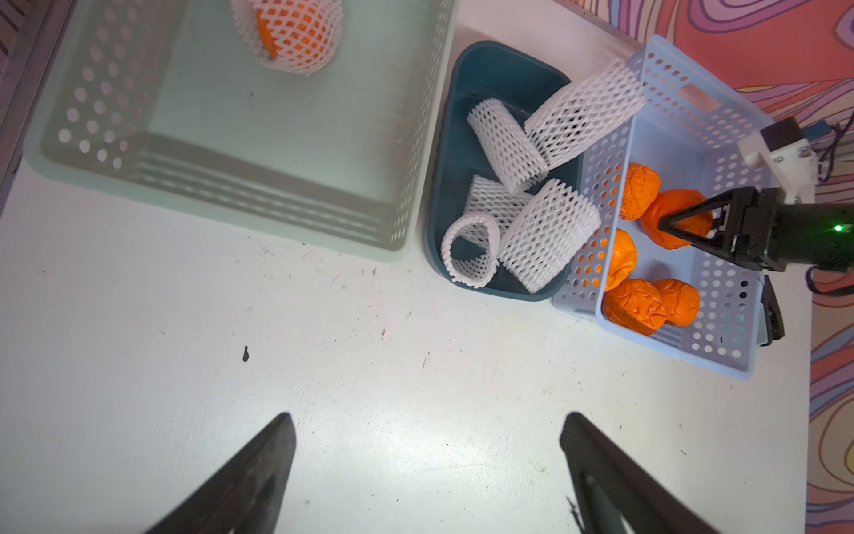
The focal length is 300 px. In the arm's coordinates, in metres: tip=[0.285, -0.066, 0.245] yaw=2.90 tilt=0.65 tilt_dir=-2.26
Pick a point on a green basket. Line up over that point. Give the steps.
Green basket: pixel (231, 194)
Where the gripper would land: (359, 338)
Gap right in the image: about -0.123 m
Gap up in the image: about 0.132 m
Image right, in the arm's axes = (cos(yaw), sin(yaw)) = (cos(2.90), sin(2.90)) = (-0.971, 0.239)
Image up, in the arm's axes = (-sin(yaw), cos(yaw)) = (-0.239, -0.971)
Move = gap right * image right + gap up * image up = -0.123 * (-0.971, 0.239) + 0.132 * (-0.239, -0.971) = (0.088, -0.158) m
Goal = tip + move = (0.285, -0.066) + (0.088, -0.158) = (0.373, -0.224) m
Length of the move = sqrt(0.088^2 + (-0.158)^2) = 0.181 m
Lined up to begin with (within 0.02 m)? 0.181 >= 0.02, so no
